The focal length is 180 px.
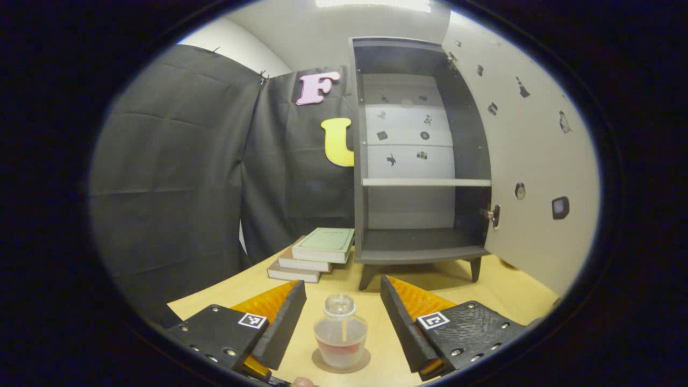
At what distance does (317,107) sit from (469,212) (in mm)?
1051

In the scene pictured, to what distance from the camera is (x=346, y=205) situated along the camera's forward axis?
35.27 inches

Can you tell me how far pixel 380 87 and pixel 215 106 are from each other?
3.179 feet

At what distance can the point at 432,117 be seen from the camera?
61.8 centimetres

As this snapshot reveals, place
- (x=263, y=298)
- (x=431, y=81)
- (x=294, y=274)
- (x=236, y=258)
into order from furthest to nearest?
(x=236, y=258) > (x=431, y=81) > (x=294, y=274) > (x=263, y=298)

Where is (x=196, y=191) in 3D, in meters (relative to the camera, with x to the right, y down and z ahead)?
(-0.755, -0.030, 0.652)

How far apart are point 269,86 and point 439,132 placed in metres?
1.301

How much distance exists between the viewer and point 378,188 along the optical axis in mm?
667

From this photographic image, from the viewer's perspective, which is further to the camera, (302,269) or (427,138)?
(427,138)

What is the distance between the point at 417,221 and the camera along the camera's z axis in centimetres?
64.1

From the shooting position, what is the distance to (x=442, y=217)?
0.618 meters

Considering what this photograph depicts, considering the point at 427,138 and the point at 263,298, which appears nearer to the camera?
the point at 263,298

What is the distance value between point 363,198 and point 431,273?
0.420 meters

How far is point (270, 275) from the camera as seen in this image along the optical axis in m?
0.486

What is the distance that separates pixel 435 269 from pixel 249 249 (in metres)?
1.065

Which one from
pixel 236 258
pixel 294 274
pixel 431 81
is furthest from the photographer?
pixel 236 258

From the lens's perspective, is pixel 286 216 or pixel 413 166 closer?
pixel 413 166

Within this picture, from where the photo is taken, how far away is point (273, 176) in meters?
0.953

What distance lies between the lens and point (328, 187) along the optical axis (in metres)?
0.906

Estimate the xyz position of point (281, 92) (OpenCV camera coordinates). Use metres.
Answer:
(-0.449, -0.877, 1.006)

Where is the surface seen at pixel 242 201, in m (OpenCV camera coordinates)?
(-0.637, 0.041, 0.963)

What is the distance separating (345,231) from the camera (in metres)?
0.718

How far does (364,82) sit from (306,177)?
2.176 feet
